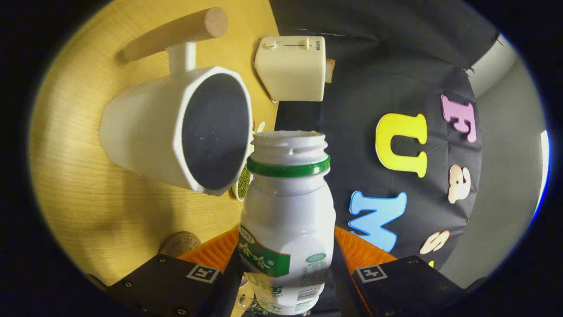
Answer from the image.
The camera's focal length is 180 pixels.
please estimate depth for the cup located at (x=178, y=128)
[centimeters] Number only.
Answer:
7.0
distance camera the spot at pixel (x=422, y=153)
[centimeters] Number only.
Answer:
67.8
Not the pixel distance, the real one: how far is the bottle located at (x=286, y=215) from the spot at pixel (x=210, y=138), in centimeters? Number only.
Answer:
9.2
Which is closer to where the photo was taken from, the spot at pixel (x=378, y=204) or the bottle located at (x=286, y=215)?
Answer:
bottle located at (x=286, y=215)
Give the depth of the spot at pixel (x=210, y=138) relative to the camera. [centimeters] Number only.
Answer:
13.2
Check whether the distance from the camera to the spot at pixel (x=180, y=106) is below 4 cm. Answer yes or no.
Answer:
No.
